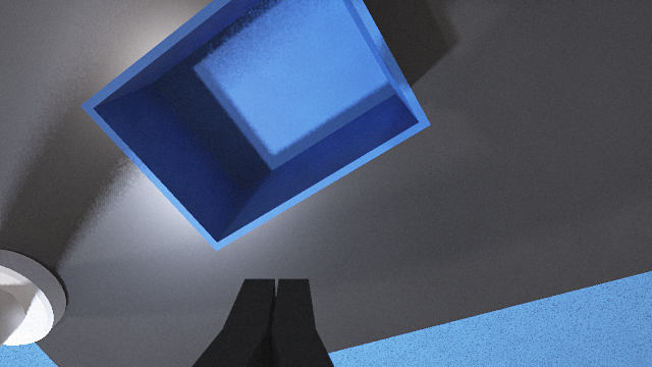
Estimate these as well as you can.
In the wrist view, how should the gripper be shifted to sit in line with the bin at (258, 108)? 3.0 cm left and 0.8 cm up
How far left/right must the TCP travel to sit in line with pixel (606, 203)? 23.4 cm right
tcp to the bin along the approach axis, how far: ~17.5 cm
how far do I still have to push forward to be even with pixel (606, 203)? ~17.2 cm
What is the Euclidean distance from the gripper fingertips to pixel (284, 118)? ~17.5 cm
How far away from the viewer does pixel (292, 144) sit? ~26.4 cm
